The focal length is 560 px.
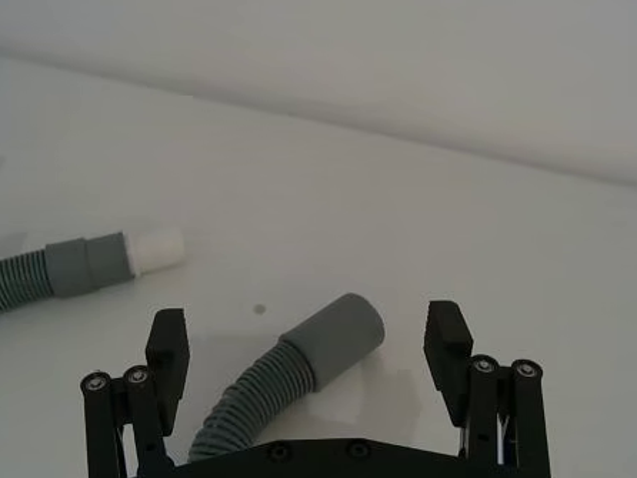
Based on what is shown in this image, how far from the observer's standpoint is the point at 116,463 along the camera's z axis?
12.4cm

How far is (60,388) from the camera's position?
22.7cm

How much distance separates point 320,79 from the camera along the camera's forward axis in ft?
1.224

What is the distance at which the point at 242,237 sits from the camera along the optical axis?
11.50 inches

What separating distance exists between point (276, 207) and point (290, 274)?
48 mm

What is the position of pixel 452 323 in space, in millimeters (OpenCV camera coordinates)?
(39, 25, 168)

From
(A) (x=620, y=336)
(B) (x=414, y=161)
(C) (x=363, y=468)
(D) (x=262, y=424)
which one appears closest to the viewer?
(C) (x=363, y=468)

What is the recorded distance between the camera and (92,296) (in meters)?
0.260

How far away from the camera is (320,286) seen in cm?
27.4

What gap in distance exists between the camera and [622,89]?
314 millimetres

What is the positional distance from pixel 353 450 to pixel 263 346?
0.140 m

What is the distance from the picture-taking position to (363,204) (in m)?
0.316

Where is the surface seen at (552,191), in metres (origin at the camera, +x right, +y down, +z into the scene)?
(0.134, -0.027, 0.332)

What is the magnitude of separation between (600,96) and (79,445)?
1.034 ft

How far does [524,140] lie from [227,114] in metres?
0.188

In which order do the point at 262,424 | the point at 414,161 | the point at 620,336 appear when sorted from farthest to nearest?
the point at 414,161, the point at 620,336, the point at 262,424

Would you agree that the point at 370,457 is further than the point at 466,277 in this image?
No

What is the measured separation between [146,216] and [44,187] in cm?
6.6

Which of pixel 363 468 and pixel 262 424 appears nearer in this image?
pixel 363 468

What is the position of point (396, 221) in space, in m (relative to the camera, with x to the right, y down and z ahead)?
(0.042, -0.009, 0.308)

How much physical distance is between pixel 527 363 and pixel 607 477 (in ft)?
0.339

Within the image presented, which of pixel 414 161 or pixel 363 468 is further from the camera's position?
pixel 414 161

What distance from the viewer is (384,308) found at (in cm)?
26.6
